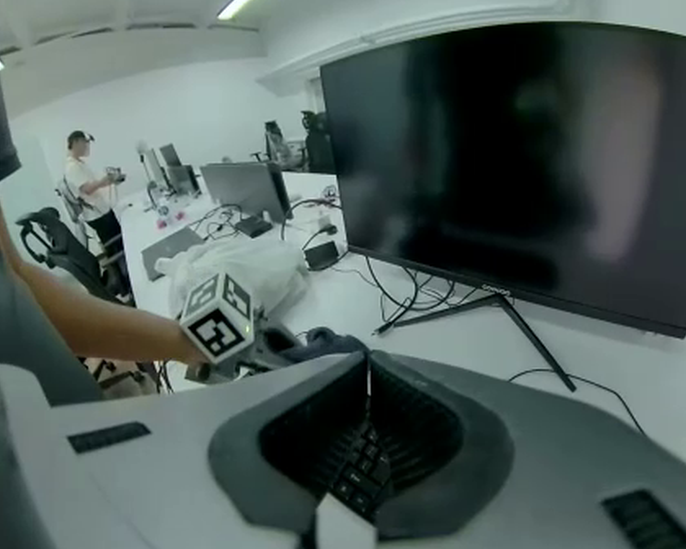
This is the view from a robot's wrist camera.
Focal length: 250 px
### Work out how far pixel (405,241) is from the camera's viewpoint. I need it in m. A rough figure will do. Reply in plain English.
0.42m, roughly.

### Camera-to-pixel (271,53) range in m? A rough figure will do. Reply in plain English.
Close to 3.34m.

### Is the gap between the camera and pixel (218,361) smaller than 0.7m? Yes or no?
Yes

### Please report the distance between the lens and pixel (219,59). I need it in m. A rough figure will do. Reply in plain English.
It's roughly 3.04m from the lens.

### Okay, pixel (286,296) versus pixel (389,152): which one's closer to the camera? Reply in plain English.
It's pixel (389,152).

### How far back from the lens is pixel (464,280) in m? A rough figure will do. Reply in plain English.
0.38m or so.

